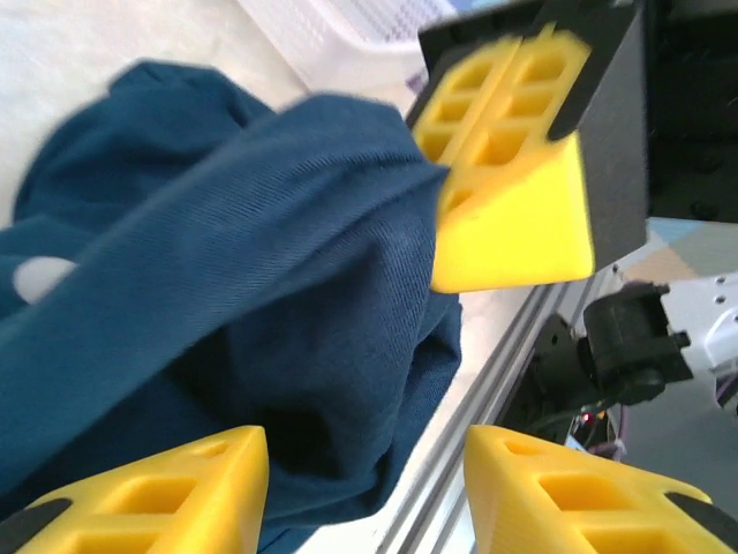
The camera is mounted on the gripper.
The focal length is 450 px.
What's the 3D distance pixel (718, 167) to pixel (78, 357) in cm? Answer in JSON.

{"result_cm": 15.6}

Camera distance of pixel (686, 99) in cm? Answer in JSON.

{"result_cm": 11.4}

Measured from the camera, is pixel (484, 367) farther than pixel (78, 357)? Answer in JSON.

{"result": true}

Depth comparison between pixel (200, 530) and pixel (408, 271): which is farther? Answer in JSON.

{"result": "pixel (408, 271)"}

Pixel (382, 181) or pixel (718, 167): which one is farther away from the camera? Answer in JSON.

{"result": "pixel (718, 167)"}

How distant is pixel (686, 99) from pixel (382, 181) in cm? Answer in JSON.

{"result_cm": 8.6}

